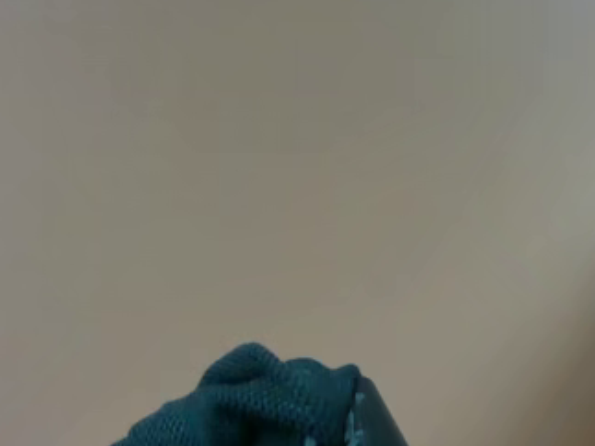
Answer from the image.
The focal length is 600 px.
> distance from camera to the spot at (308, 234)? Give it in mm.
about 567 mm
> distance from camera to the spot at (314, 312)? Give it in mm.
about 607 mm
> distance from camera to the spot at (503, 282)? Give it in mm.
about 685 mm
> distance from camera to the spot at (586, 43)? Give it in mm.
about 583 mm
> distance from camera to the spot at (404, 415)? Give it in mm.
about 719 mm
